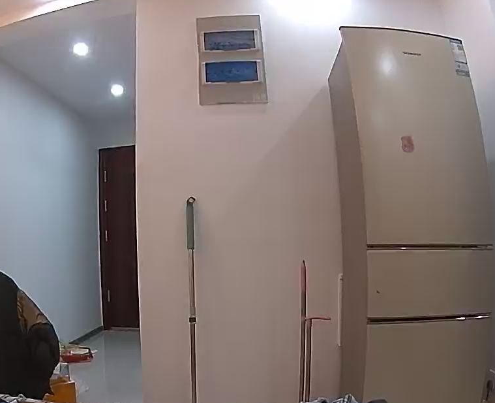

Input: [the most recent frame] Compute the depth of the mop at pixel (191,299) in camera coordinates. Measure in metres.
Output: 1.76 meters
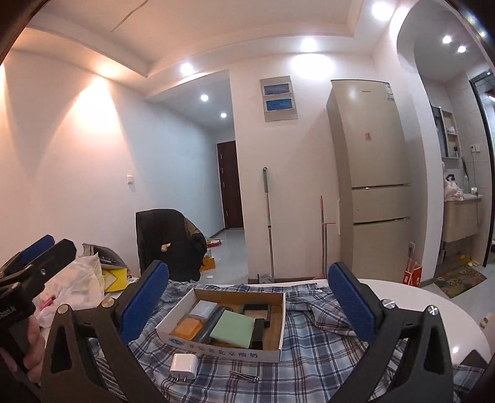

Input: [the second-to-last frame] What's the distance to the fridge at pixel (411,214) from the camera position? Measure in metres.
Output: 1.32 meters
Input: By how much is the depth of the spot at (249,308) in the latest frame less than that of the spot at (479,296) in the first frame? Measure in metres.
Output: 0.88 meters
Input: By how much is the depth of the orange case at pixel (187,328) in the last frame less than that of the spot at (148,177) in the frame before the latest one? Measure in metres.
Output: 1.54 meters
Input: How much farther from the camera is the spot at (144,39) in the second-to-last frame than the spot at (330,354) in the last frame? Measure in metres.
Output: 1.72 meters
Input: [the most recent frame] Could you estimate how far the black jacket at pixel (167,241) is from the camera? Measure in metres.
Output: 1.52 meters
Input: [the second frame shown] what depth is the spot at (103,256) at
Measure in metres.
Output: 0.57 meters
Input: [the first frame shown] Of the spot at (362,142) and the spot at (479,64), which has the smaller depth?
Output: the spot at (362,142)
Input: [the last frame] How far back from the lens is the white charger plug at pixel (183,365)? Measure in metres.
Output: 0.21 meters
